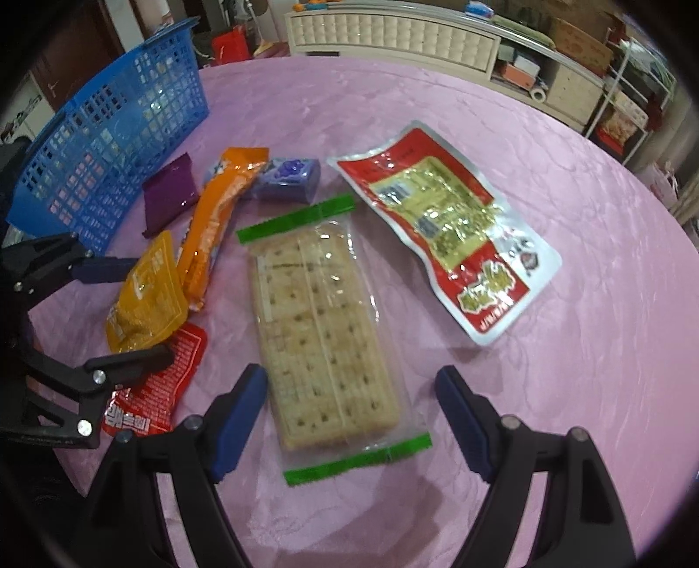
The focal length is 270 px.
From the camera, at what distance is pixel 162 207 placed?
16.1 cm

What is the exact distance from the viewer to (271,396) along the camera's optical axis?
112 millimetres

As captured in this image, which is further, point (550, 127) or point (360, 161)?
point (550, 127)

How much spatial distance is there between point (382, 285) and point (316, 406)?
0.068 metres

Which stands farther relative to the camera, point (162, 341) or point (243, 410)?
point (162, 341)

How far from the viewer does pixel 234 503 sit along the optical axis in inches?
3.79

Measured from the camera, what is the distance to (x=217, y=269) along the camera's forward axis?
0.476ft

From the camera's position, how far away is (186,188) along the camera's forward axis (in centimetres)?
16.7

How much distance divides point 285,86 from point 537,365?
1.151 feet

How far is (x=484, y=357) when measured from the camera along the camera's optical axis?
12.2 cm

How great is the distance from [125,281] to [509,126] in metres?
0.348

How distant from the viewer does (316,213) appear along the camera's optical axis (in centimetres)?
14.8

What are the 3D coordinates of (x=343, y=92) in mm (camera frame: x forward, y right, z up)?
(217, -8, 209)

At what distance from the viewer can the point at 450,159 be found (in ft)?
0.508

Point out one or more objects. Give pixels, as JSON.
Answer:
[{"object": "clear cracker pack", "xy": [323, 331]}, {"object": "white cabinet", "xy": [393, 39]}]

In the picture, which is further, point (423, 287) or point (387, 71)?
point (387, 71)

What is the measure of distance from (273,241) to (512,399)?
152mm

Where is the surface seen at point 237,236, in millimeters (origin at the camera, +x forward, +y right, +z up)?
(152, -70, 37)
